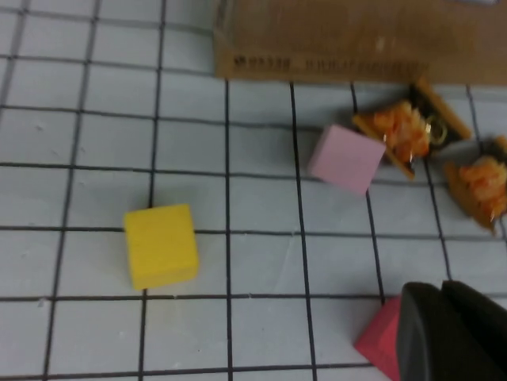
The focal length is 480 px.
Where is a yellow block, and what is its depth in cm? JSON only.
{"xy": [161, 245], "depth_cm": 26.3}
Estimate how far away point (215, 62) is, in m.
0.360
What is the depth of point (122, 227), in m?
0.299
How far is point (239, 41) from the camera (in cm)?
30.7
